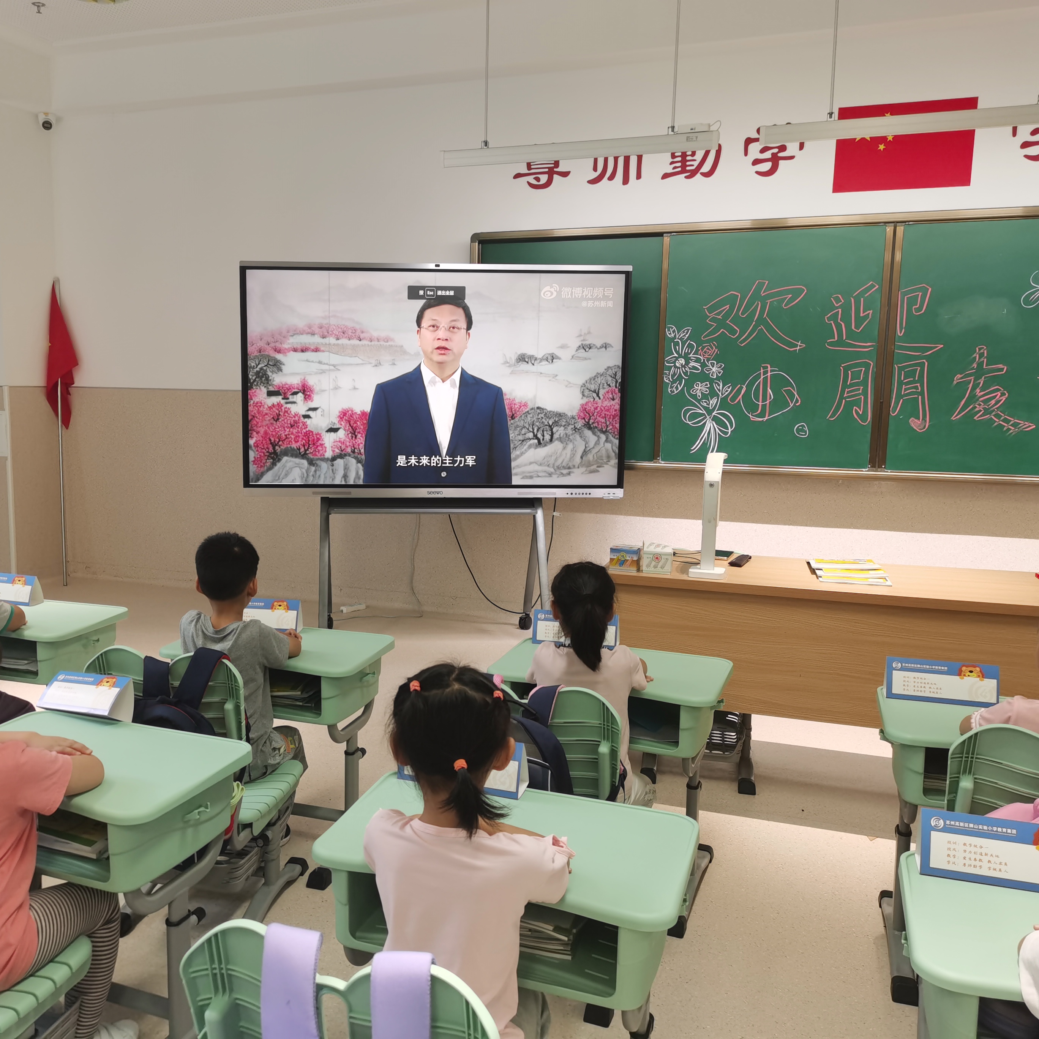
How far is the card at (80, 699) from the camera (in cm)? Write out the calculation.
Endpoints: (46, 687), (134, 700)
Physical span ≈ 20.8 cm
Span in pixels = √((134 − 46)² + (700 − 687)²) = 89 px
Focal length ≈ 1080 px
Distance from the camera = focal length × physical span ÷ span in pixels = 1080 × 20.8 ÷ 89 = 252.4 cm
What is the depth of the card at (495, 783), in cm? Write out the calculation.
Endpoints: (398, 779), (526, 755)
Physical span ≈ 26.0 cm
Span in pixels = √((526 − 398)² + (779 − 755)²) = 130 px
Distance from the camera = focal length × physical span ÷ span in pixels = 1080 × 26.0 ÷ 130 = 216.0 cm
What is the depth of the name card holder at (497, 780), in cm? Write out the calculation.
Endpoints: (399, 779), (527, 756)
Physical span ≈ 25.9 cm
Span in pixels = √((527 − 399)² + (779 − 756)²) = 130 px
Distance from the camera = focal length × physical span ÷ span in pixels = 1080 × 25.9 ÷ 130 = 215.2 cm
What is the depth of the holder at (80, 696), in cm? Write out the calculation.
Endpoints: (45, 687), (134, 701)
Physical span ≈ 21.0 cm
Span in pixels = √((134 − 45)² + (701 − 687)²) = 90 px
Distance from the camera = focal length × physical span ÷ span in pixels = 1080 × 21.0 ÷ 90 = 252.0 cm
